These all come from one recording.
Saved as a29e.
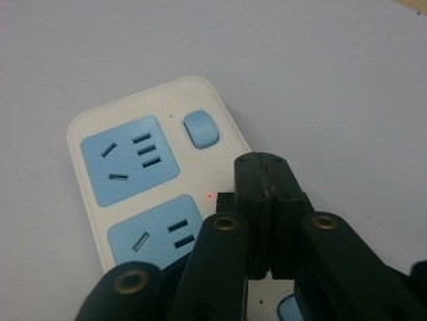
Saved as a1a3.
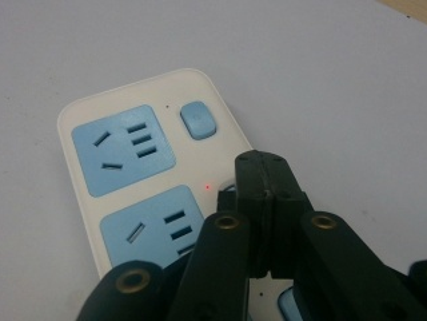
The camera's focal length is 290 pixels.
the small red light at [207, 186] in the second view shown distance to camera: 112 mm
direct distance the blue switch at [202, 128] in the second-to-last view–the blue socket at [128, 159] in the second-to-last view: 33 mm
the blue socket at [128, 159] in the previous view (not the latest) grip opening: 34 mm
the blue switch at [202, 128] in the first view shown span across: 12 mm
